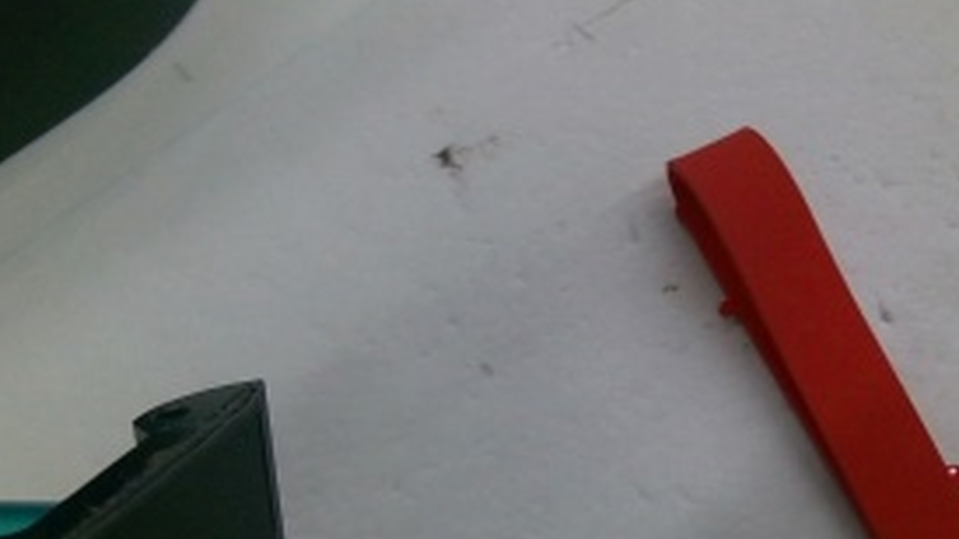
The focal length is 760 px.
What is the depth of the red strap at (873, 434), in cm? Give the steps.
Physical size ≈ 1.8 cm
Opposite edges: (827, 462), (915, 410)
Apparent size = √((915 - 827)² + (462 - 410)²) = 102 px
Distance = focal length × physical size / apparent size = 760 × 1.8 / 102 = 13.4 cm
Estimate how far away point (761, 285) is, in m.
0.13
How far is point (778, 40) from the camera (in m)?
0.16
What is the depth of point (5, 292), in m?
0.14
